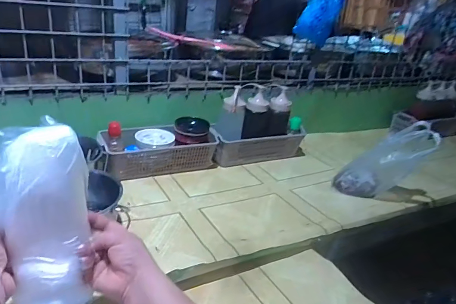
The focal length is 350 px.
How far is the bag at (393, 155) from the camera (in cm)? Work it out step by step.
Endpoints: (346, 195), (437, 132)
Real size: about 27.0 cm
Size in the image = sqrt((437 - 346)^2 + (195 - 132)^2) = 111 px
Depth = focal length * real size / size in the image = 350 * 27.0 / 111 = 85.1 cm
